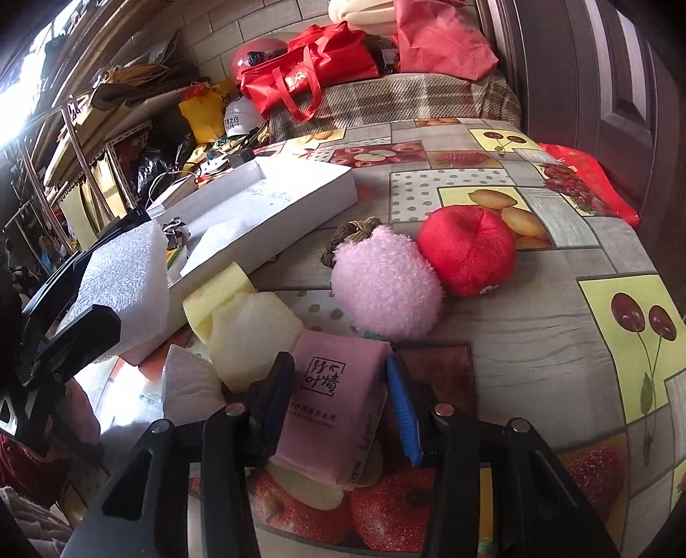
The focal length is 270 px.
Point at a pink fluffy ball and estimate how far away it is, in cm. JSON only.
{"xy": [386, 286], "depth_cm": 13.8}
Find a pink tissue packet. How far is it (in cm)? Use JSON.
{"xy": [332, 404], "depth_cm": 10.2}
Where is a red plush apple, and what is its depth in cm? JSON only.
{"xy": [467, 249], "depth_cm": 13.5}
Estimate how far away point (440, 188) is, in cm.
27.5
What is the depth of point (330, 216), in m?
0.27
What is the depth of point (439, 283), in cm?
14.0
